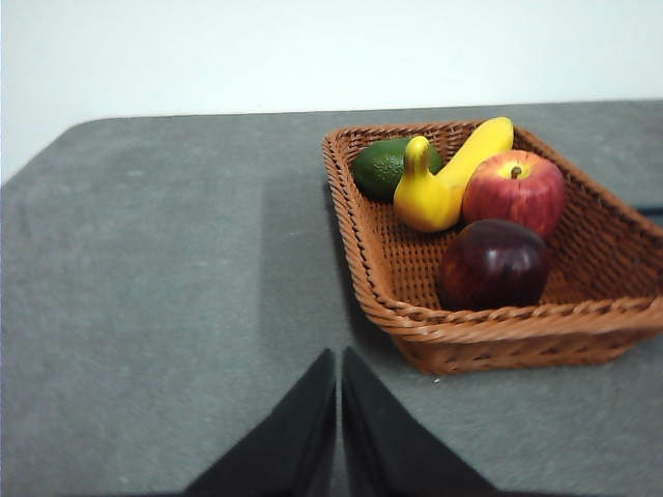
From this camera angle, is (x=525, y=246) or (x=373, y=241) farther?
(x=373, y=241)

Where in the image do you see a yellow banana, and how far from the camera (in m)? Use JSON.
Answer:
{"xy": [456, 170], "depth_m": 0.375}

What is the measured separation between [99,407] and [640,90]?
0.876 metres

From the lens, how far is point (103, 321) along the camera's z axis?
312 mm

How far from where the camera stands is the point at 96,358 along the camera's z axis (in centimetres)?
28.4

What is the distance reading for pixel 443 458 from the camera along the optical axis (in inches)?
2.92

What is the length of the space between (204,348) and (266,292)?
0.063 meters

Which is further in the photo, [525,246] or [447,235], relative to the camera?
[447,235]

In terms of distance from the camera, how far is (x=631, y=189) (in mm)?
484

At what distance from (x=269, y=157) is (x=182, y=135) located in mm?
147

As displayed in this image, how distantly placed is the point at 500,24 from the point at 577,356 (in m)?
0.571

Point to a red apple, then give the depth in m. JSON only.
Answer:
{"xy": [516, 189], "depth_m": 0.321}

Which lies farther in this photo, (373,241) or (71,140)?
(71,140)

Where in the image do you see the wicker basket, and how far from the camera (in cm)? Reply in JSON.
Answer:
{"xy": [378, 270], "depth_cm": 27.0}

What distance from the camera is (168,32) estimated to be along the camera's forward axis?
0.631 metres

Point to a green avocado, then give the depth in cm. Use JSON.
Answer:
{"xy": [384, 166], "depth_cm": 41.1}

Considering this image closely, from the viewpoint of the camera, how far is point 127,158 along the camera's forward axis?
21.62 inches

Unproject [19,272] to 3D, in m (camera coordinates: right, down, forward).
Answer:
(-0.241, 0.018, 0.356)

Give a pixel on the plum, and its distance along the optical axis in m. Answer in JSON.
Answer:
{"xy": [494, 264], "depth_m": 0.268}

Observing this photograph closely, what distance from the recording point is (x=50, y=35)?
612 millimetres

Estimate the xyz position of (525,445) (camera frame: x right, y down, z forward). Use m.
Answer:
(0.093, 0.099, 0.237)

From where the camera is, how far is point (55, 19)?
0.603 metres
